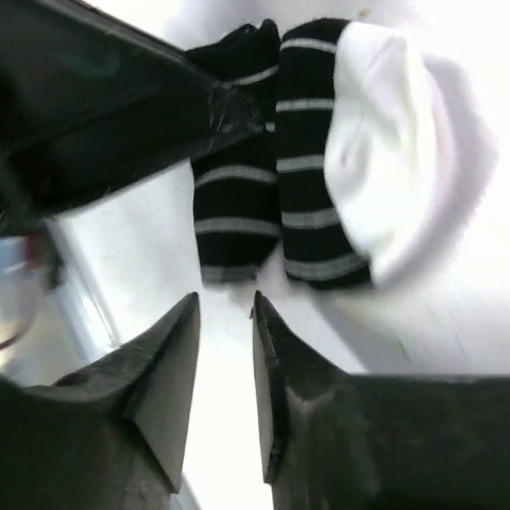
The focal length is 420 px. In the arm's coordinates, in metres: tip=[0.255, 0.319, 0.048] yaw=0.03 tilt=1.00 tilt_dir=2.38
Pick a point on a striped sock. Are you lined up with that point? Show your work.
Striped sock: at (320, 257)
Going straight down, the gripper lands at: (291, 284)
Offset right in the picture ≈ 0.027 m
Offset up in the picture ≈ 0.019 m
Picture right, in the arm's axes = (cos(yaw), sin(yaw)) = (cos(0.03), sin(0.03)) = (1.000, 0.030)
Picture up, in the arm's axes = (-sin(yaw), cos(yaw)) = (-0.030, 1.000)
Move = offset right × picture right + offset up × picture up = 0.027 × (1.000, 0.030) + 0.019 × (-0.030, 1.000) = (0.026, 0.020) m
Target = tip + move = (0.255, 0.319) + (0.026, 0.020) = (0.281, 0.339) m
Length of the move = √(0.026² + 0.020²) = 0.033 m
Lined up (within 0.02 m)? 0.033 ≥ 0.02, so no
